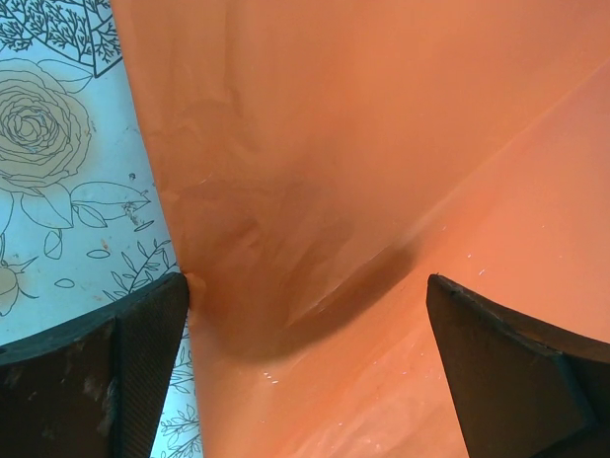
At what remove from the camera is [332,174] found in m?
0.162

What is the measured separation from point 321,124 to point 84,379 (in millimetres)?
118

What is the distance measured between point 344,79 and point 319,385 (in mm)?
135

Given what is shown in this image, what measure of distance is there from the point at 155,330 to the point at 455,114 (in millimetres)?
153

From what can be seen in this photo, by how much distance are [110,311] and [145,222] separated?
0.159 ft

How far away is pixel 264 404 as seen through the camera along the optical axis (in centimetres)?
17.2

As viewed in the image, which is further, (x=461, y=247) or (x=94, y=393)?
(x=461, y=247)

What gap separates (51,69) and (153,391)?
0.359ft

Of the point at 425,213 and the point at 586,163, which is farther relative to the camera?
the point at 586,163

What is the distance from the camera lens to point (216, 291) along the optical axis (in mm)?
159

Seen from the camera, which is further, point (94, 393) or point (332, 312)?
point (332, 312)

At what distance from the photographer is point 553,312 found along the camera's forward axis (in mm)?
217

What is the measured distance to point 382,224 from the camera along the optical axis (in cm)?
17.3

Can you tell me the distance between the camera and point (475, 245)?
19.5 cm

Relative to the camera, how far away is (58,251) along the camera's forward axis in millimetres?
136

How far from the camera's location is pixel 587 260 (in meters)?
0.220

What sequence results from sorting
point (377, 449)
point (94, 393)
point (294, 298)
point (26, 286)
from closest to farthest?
1. point (94, 393)
2. point (26, 286)
3. point (294, 298)
4. point (377, 449)

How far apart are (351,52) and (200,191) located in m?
0.081

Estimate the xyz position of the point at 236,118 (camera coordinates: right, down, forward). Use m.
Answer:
(-0.026, -0.041, 0.146)

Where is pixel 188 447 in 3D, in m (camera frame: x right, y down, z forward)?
(-0.051, 0.095, 0.166)

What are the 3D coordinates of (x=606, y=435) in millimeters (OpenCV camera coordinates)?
(48, 33, 61)

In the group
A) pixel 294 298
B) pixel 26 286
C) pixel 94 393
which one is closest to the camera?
pixel 94 393

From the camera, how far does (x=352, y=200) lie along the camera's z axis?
167mm
